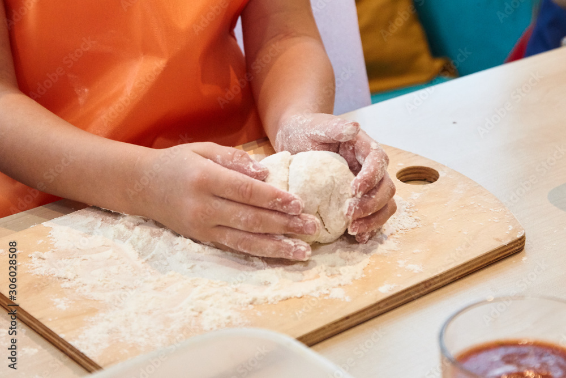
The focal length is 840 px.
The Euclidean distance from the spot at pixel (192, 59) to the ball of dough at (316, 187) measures 9.1 inches.
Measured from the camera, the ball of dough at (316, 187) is 27.0 inches away.
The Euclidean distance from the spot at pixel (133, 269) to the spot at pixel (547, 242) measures 13.1 inches.
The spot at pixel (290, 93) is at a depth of 32.9 inches.
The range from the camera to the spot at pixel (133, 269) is 26.4 inches.
